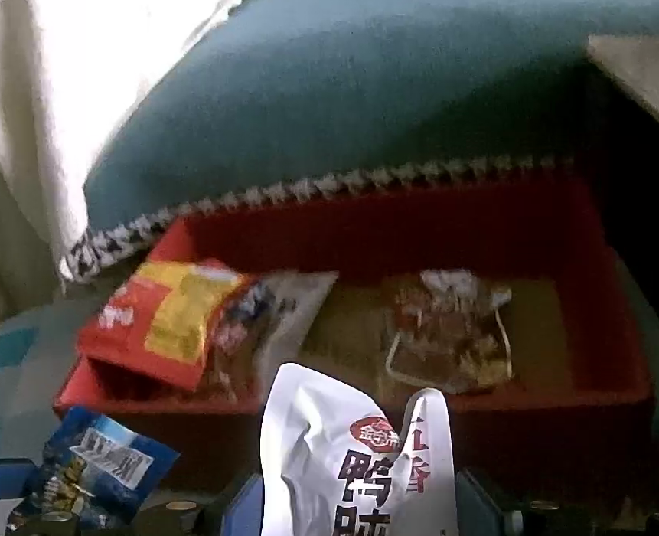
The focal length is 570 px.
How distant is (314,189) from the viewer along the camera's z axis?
1.270 feet

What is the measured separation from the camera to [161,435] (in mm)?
259

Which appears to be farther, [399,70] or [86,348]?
[399,70]

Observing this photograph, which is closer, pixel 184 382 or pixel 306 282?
pixel 184 382

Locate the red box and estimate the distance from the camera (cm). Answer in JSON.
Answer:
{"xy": [522, 409], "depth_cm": 20.6}

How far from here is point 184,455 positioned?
0.873ft

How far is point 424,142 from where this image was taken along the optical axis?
0.377 m

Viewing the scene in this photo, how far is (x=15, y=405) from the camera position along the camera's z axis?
37.9 centimetres

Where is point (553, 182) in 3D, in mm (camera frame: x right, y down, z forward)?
(140, -57, 340)

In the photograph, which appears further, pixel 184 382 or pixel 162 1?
pixel 162 1

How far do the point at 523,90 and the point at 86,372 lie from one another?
32.3 centimetres

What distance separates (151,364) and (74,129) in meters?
0.186

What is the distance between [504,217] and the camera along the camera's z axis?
0.358 meters

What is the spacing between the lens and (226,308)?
327 mm

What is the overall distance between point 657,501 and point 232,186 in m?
0.328

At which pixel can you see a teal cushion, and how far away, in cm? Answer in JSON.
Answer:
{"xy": [407, 99], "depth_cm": 36.7}

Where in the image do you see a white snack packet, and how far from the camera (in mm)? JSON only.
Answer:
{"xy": [352, 520], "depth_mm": 131}

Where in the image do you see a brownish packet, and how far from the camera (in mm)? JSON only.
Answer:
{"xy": [445, 328], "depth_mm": 303}

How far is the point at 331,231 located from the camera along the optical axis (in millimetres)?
389

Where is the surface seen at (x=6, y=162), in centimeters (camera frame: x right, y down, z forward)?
(-23.7, -8.4, 36.9)

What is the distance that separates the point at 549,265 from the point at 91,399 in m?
0.298
